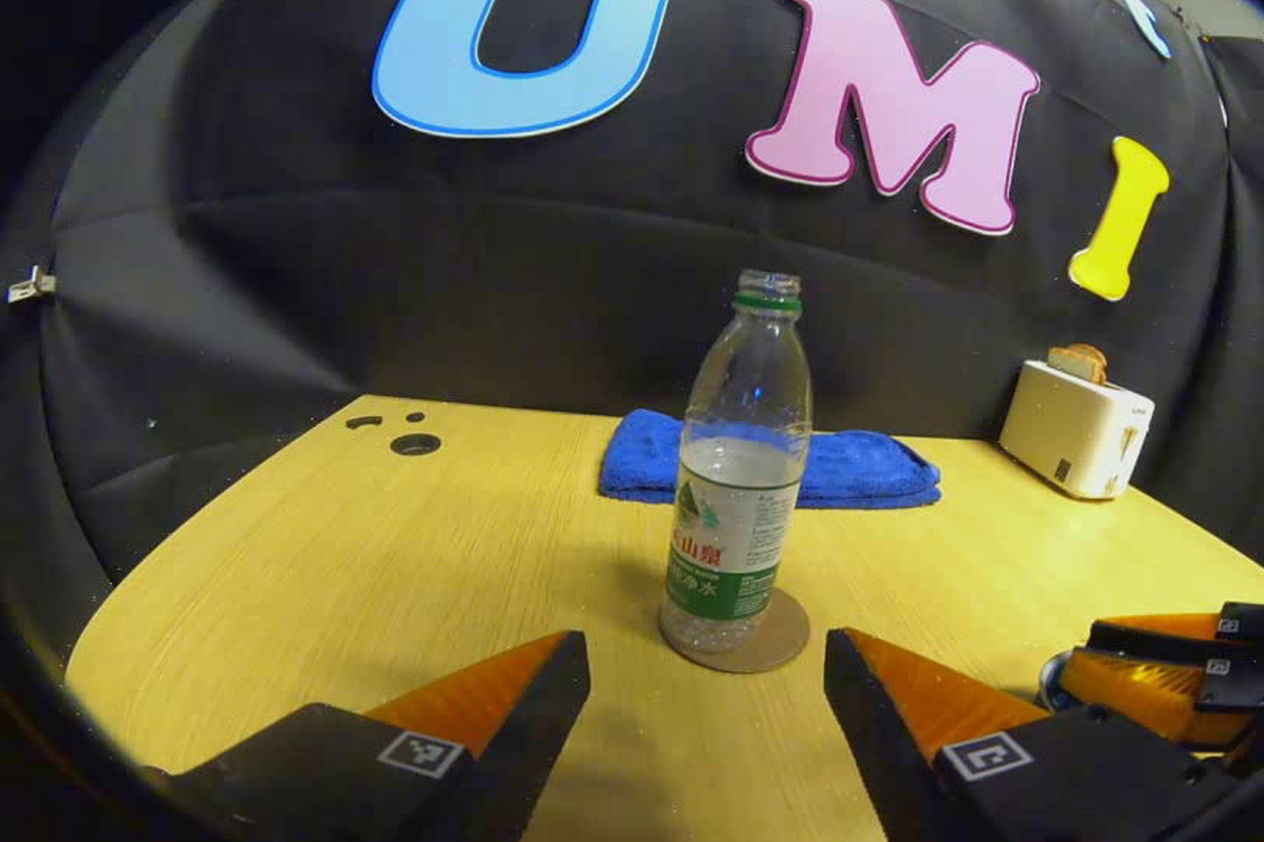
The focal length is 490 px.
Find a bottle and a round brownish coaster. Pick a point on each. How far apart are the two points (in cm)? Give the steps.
Bottle: pixel (748, 421), depth ≈ 20.9 cm
Round brownish coaster: pixel (776, 642), depth ≈ 26.4 cm
Gap across the image ≈ 15.5 cm
Depth gap = 26.4 - 20.9 = 5.5 cm
Total distance = sqrt(gap across the image^2 + depth gap^2) = sqrt(15.5^2 + 5.5^2) = 16.4 cm
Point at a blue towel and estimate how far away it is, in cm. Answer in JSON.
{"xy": [865, 471], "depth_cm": 48.0}
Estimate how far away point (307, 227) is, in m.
0.362
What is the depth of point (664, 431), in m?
0.491
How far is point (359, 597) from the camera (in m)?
0.238
